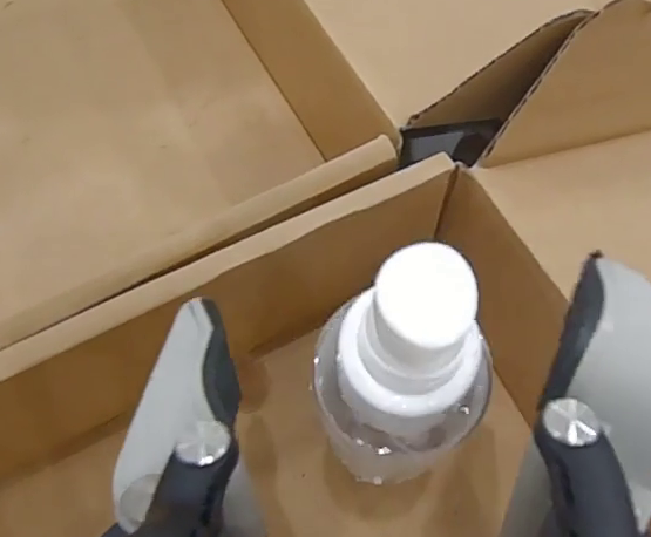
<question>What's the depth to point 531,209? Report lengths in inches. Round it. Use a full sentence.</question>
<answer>The z-distance from the camera to point 531,209 is 7 in.</answer>
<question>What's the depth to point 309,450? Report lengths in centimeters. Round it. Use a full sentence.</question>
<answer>The distance between the lens and point 309,450 is 21 cm.</answer>
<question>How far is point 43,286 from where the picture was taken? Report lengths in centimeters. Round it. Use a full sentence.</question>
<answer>The range from the camera to point 43,286 is 24 cm.</answer>
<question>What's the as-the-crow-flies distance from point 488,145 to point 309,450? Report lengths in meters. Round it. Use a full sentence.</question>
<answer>Measured point to point, point 488,145 and point 309,450 are 0.13 m apart.</answer>
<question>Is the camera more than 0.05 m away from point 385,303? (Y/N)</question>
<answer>Y</answer>
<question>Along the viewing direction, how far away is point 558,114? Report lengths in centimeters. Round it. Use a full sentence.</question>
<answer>Point 558,114 has a depth from the camera of 17 cm.</answer>
